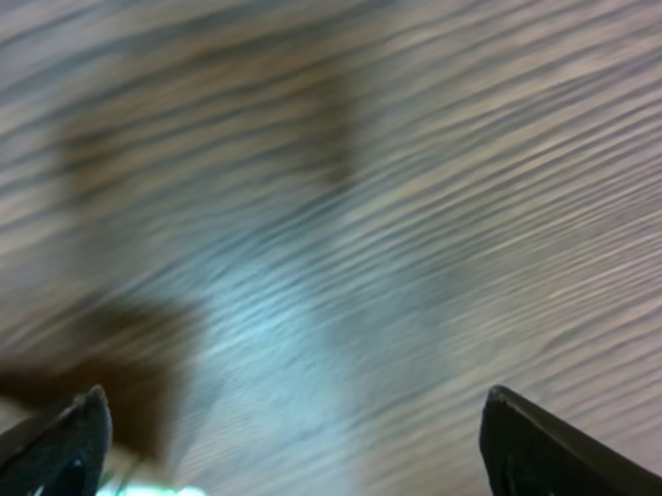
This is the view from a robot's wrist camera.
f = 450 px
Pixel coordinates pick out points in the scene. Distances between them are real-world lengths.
Distance, pixel (x=517, y=178) to pixel (x=44, y=72)?
Answer: 137 millimetres.
How far do you reckon pixel (x=635, y=382) is from pixel (x=18, y=256)?
Answer: 246 millimetres.
Find the distance between pixel (x=160, y=166) and pixel (x=593, y=199).
Answer: 140 millimetres.
